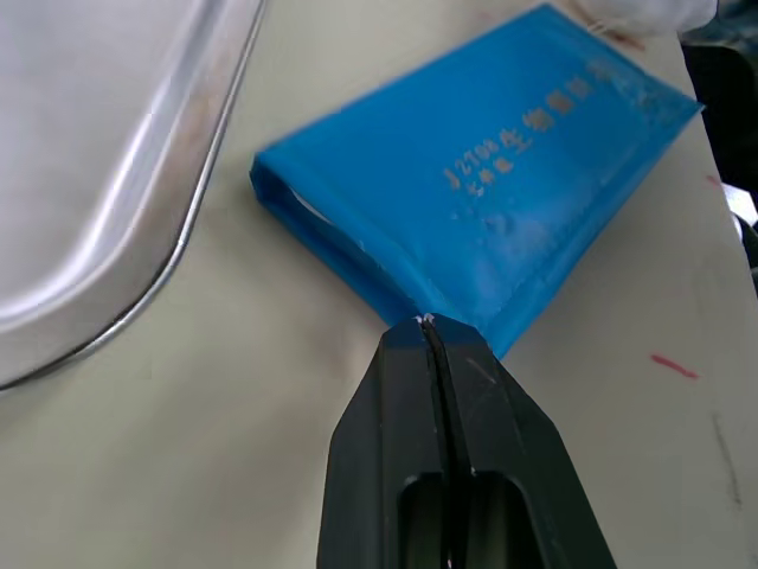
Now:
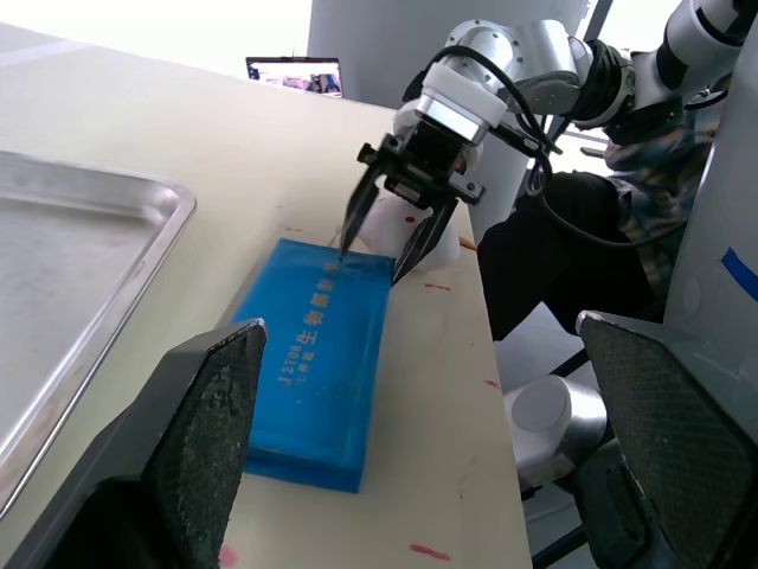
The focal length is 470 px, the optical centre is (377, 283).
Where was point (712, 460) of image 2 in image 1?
on the gripper
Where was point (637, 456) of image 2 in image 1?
on the gripper
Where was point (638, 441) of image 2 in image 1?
on the gripper
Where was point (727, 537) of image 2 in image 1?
on the gripper
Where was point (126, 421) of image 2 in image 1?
on the gripper
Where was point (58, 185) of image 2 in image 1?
out of view
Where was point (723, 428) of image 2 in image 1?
on the gripper
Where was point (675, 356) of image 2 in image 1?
on the gripper
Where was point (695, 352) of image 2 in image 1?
on the gripper
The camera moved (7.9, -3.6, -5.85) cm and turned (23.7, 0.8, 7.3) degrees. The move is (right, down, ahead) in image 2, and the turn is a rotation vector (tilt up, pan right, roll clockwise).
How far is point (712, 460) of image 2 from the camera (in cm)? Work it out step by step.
Same point in image 1: it moves with the camera, so can't triangulate
Depth by eye: about 6.3 cm
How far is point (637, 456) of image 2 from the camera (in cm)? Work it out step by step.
Same point in image 1: it moves with the camera, so can't triangulate
Depth by eye: about 8.0 cm
